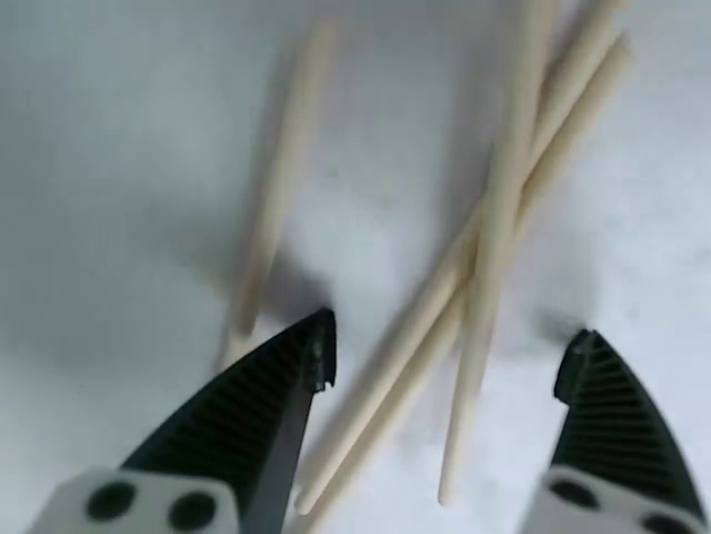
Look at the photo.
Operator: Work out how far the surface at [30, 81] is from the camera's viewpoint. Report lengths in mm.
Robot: 100
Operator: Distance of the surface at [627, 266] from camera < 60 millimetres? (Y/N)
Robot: N
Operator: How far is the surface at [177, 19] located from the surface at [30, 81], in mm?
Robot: 34
